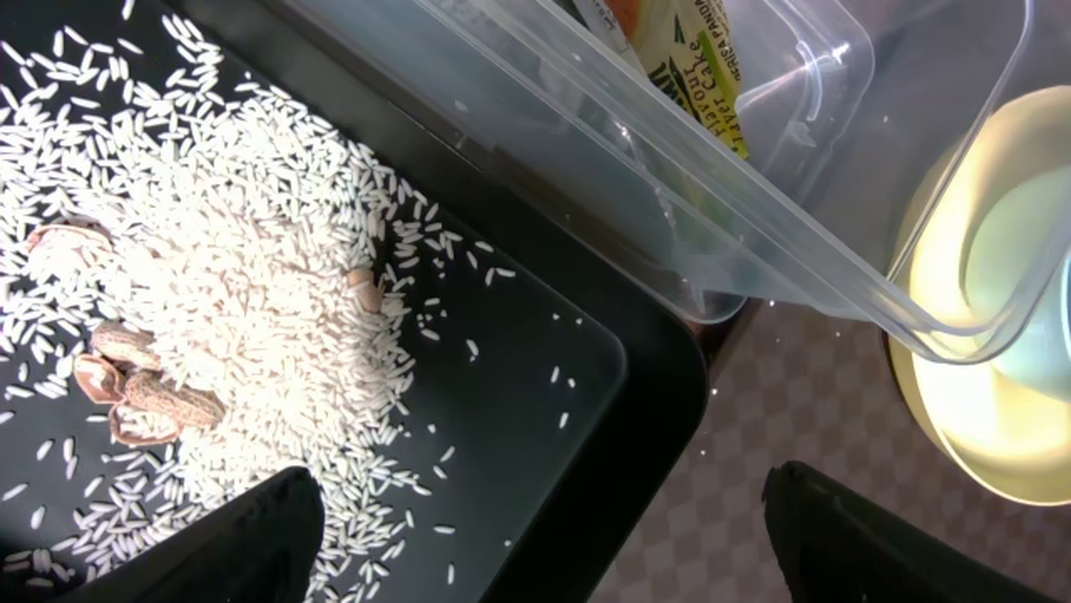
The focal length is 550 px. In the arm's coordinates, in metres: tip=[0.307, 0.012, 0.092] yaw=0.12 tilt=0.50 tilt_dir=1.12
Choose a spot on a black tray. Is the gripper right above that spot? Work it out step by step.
Black tray: pixel (548, 488)
Going straight down, the gripper lands at: (455, 387)
Offset right in the picture ≈ 0.035 m
Offset up in the picture ≈ -0.039 m
Picture right, in the arm's axes = (cos(yaw), sin(yaw)) = (cos(0.12), sin(0.12)) = (0.993, 0.120)
Picture up, in the arm's axes = (-sin(yaw), cos(yaw)) = (-0.120, 0.993)
Move = offset right × picture right + offset up × picture up = 0.035 × (0.993, 0.120) + (-0.039) × (-0.120, 0.993) = (0.039, -0.035) m
Goal = tip + move = (0.307, 0.012) + (0.039, -0.035) = (0.346, -0.023) m
Length of the move = √(0.039² + (-0.035)²) = 0.052 m
Lined up (within 0.02 m)? 0.052 ≥ 0.02, so no
